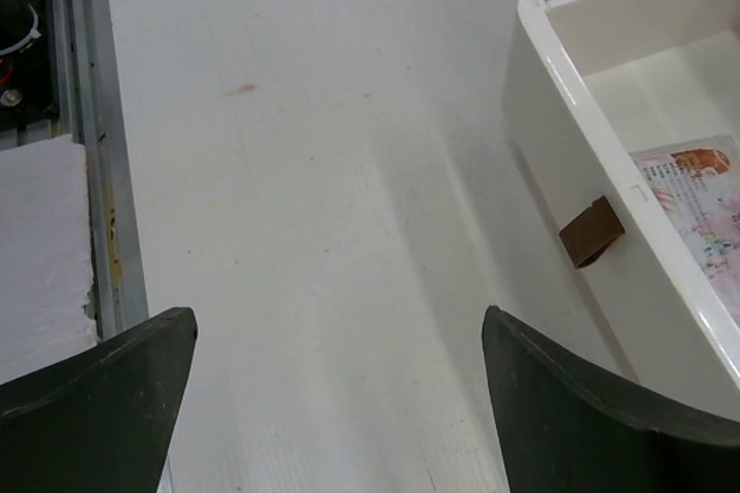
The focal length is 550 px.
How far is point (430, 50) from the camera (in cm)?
46.7
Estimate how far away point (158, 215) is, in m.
0.419
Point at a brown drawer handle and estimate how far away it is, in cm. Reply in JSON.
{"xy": [596, 227], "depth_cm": 25.3}
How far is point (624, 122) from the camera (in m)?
0.322
